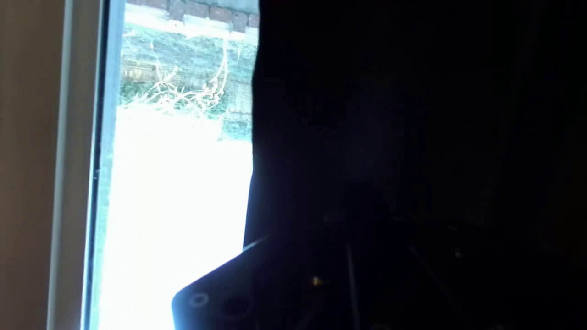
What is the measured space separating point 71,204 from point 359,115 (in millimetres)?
203

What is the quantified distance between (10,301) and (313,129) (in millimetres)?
223

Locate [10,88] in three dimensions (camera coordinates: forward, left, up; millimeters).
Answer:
(199, 168, 46)

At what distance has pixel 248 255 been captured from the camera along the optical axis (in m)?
0.104

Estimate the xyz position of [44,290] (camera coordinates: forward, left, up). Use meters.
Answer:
(0.224, 0.167, -0.083)

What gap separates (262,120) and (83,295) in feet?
0.650

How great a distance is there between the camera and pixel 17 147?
0.205 metres

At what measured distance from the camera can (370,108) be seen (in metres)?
0.200

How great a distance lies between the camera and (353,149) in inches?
7.64

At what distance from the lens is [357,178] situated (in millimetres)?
196

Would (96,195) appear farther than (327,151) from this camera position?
Yes

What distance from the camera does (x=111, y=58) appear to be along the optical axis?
244mm

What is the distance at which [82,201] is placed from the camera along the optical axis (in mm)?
237

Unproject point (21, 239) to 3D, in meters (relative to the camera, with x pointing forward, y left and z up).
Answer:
(0.214, 0.174, -0.047)

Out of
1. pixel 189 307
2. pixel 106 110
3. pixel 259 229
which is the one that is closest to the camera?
pixel 189 307

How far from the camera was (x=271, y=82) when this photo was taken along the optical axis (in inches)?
6.56

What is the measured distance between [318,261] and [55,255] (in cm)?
20.0

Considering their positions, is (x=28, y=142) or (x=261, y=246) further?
(x=28, y=142)

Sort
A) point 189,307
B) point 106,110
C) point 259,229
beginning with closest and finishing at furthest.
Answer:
point 189,307 < point 259,229 < point 106,110

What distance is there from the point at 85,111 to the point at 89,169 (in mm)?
41

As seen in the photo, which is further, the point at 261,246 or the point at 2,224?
the point at 2,224

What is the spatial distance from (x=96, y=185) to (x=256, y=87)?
0.548ft

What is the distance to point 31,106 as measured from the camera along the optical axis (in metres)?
0.205
